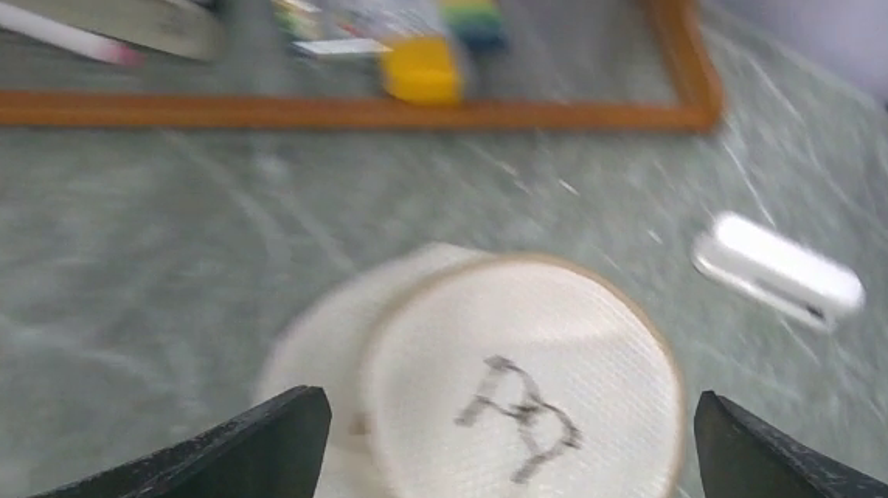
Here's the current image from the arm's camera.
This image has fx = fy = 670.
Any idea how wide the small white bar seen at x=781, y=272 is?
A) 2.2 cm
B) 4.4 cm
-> B)
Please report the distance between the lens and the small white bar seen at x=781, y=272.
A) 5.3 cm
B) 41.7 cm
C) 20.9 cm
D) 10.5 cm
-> B)
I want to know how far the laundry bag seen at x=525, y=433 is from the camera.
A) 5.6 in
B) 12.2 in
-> B)
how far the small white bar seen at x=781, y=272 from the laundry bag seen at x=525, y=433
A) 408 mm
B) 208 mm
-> B)
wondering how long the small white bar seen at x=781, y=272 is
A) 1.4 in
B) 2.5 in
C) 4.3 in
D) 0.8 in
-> C)
